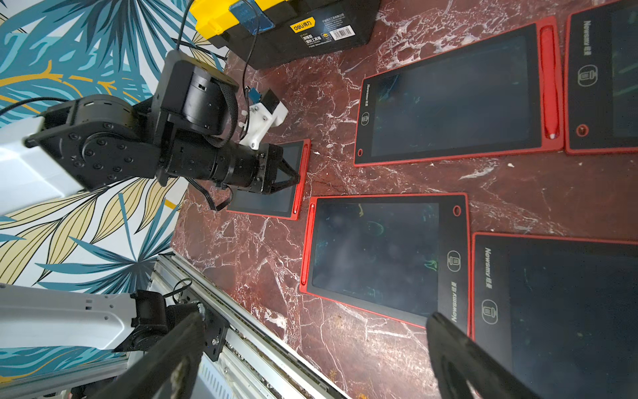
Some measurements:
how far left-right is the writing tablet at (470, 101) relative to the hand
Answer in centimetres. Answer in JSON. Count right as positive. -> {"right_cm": 18.8}
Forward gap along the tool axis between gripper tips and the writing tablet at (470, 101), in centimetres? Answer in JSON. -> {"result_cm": 22.9}
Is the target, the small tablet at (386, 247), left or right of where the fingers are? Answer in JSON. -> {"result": "right"}
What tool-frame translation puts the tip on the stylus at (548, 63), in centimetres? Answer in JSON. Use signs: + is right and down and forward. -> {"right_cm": 24.5, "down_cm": -10.0, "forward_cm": 20.8}
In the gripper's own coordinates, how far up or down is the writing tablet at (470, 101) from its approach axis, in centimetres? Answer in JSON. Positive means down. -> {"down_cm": -6.3}
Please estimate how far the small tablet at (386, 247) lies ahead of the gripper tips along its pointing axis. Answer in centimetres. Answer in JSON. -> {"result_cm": 17.2}
